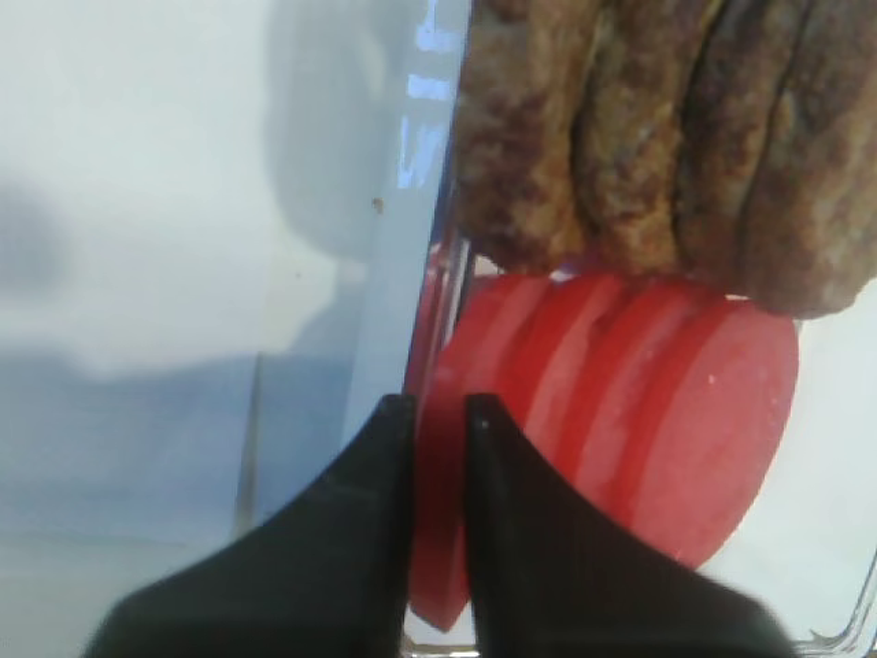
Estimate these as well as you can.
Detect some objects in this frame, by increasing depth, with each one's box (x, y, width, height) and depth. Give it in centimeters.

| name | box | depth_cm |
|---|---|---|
| brown meat patty | [452, 0, 150, 271] | 9.0 |
| brown meat patty | [576, 0, 145, 273] | 11.5 |
| brown meat patty | [677, 0, 133, 289] | 11.9 |
| brown meat patty | [741, 0, 136, 317] | 12.2 |
| red tomato slice | [410, 276, 141, 353] | 12.5 |
| red tomato slice | [500, 273, 125, 193] | 13.6 |
| red tomato slice | [558, 281, 150, 229] | 14.6 |
| red tomato slice | [613, 299, 185, 267] | 17.4 |
| clear plastic tray | [407, 226, 470, 431] | 23.4 |

